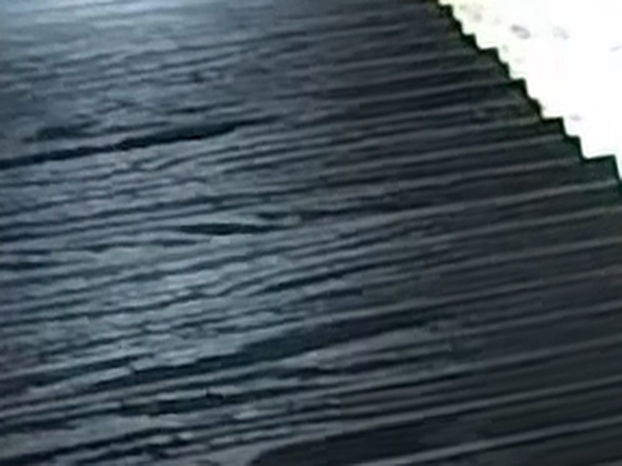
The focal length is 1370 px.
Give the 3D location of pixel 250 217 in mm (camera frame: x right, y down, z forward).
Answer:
(-29, -7, 645)

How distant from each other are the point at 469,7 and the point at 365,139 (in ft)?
0.845

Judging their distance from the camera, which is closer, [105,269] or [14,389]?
[14,389]

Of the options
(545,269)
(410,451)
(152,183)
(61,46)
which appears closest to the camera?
(410,451)

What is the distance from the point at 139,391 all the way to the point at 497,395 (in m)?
0.141

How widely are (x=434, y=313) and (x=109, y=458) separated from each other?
15.1 cm

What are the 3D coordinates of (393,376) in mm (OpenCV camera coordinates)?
(33, 57, 551)

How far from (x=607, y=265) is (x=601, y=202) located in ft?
0.158

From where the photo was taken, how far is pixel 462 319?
0.574 m

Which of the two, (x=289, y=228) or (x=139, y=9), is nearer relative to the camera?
(x=289, y=228)

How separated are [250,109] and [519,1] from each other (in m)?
0.280

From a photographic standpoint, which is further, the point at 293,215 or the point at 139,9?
the point at 139,9

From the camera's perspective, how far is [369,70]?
75.2 centimetres

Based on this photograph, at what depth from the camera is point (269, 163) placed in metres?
0.686

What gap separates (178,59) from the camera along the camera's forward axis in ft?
2.547

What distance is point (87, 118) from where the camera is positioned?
0.729 meters

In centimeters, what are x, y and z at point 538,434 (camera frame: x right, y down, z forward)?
(8.5, 7.5, 51.1)

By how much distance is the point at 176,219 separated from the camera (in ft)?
2.120

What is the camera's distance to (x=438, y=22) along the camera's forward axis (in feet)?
2.606

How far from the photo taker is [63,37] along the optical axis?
814mm

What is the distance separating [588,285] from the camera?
585 millimetres

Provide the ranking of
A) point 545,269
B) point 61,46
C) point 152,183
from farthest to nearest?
point 61,46
point 152,183
point 545,269
